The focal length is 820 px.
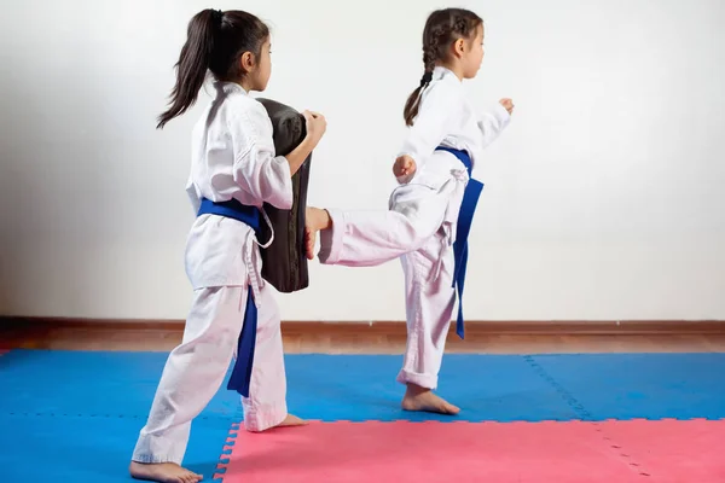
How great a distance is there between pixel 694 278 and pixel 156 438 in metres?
3.87

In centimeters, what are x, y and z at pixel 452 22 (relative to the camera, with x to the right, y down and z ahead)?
(37, -89, 334)

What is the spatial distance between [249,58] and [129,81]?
2699 millimetres

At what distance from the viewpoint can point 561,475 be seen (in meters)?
2.64

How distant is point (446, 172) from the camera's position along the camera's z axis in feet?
10.6

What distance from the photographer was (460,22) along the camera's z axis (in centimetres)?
333

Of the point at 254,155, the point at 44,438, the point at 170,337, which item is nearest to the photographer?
the point at 254,155

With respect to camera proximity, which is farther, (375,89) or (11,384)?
(375,89)

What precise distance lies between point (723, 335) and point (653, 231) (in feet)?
2.57

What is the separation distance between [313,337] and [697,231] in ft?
8.23

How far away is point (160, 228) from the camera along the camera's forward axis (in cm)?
511

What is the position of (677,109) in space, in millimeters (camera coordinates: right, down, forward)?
(1960, -824, 5121)

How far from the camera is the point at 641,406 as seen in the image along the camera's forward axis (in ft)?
11.6

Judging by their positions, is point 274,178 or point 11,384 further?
point 11,384

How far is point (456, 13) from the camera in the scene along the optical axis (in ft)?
11.0

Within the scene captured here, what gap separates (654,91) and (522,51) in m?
0.87

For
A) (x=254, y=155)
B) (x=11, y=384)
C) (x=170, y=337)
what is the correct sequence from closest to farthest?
(x=254, y=155) → (x=11, y=384) → (x=170, y=337)

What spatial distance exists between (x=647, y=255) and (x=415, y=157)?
266cm

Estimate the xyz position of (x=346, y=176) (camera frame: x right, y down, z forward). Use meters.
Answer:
(-0.10, -0.40, 5.06)

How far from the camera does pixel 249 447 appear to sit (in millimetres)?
2883

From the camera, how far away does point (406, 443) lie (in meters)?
2.93

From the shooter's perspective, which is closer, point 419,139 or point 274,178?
point 274,178

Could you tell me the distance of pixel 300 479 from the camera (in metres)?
2.56
